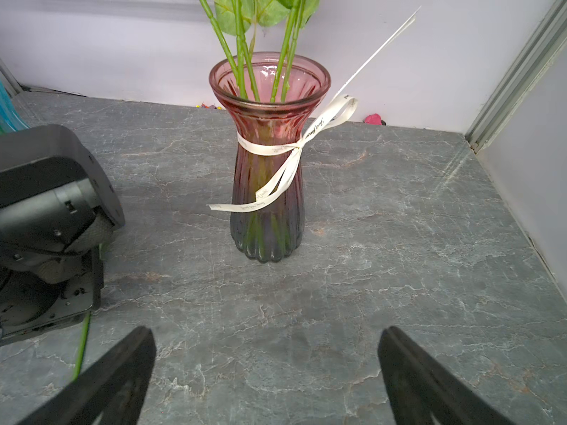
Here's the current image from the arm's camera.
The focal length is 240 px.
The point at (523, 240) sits 0.388 m from the camera.
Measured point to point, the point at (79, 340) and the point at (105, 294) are 0.050 m apart.
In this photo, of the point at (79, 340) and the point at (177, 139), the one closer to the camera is the point at (79, 340).
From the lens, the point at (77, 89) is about 0.576 m away.
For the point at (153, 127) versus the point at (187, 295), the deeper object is the point at (153, 127).
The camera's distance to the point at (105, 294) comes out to 0.284 m.
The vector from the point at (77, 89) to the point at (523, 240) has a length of 0.979 m.
